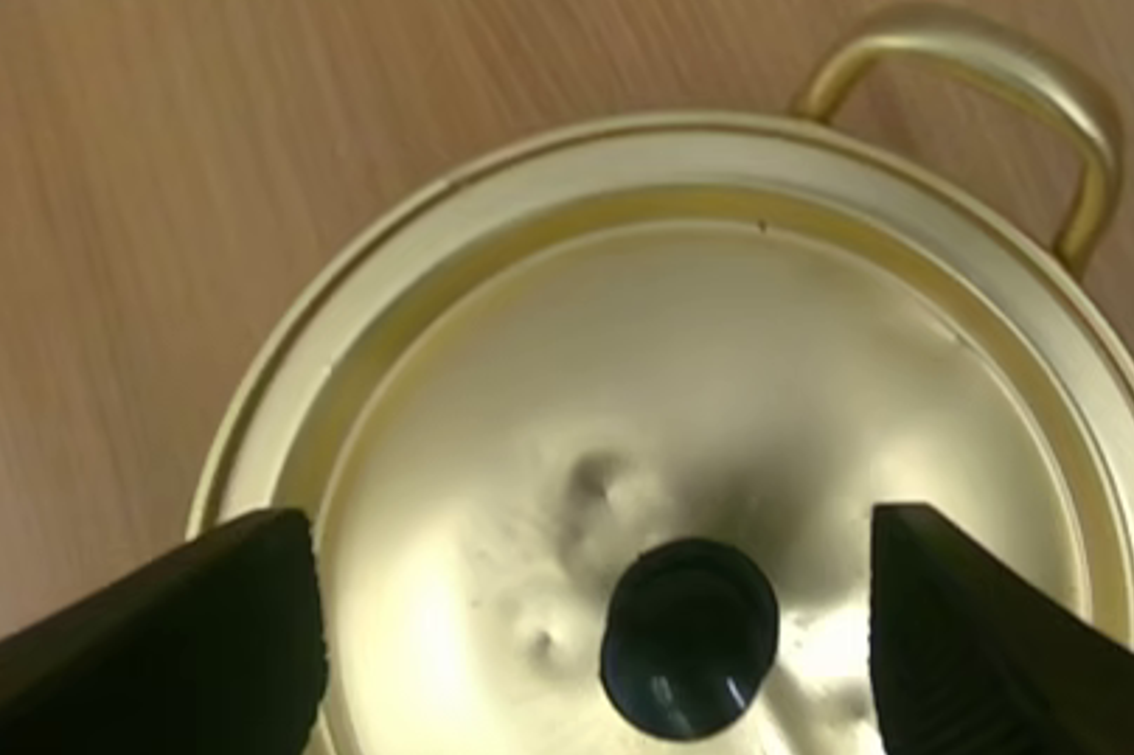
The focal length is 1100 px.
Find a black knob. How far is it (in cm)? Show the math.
Location: (691, 638)
Edges: (670, 739), (710, 541)
Apparent span = √((710 − 670)² + (739 − 541)²) = 202 px
Physical span ≈ 2.9 cm
Distance = focal length × physical span / apparent span = 1100 × 2.9 / 202 = 15.8 cm
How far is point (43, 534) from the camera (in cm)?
25.8
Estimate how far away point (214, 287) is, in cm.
26.1
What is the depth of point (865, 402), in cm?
18.5
